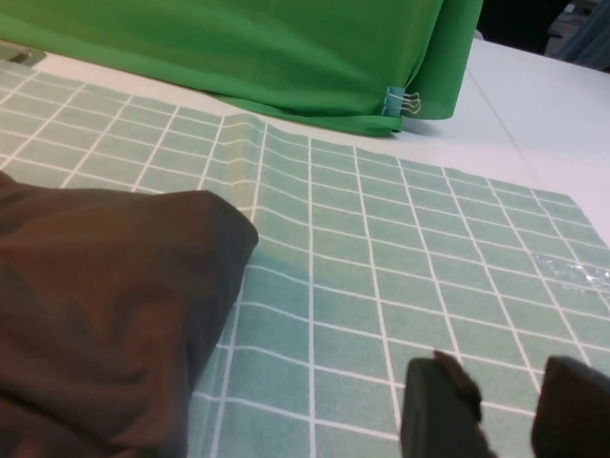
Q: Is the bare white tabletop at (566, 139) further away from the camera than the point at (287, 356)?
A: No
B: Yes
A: B
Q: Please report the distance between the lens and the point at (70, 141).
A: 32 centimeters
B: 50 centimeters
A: B
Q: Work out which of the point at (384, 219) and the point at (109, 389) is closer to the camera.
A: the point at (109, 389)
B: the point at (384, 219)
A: A
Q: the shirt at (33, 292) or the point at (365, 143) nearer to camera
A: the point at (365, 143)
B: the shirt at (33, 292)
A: B
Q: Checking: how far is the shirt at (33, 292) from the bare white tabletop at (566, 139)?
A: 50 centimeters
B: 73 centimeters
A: B
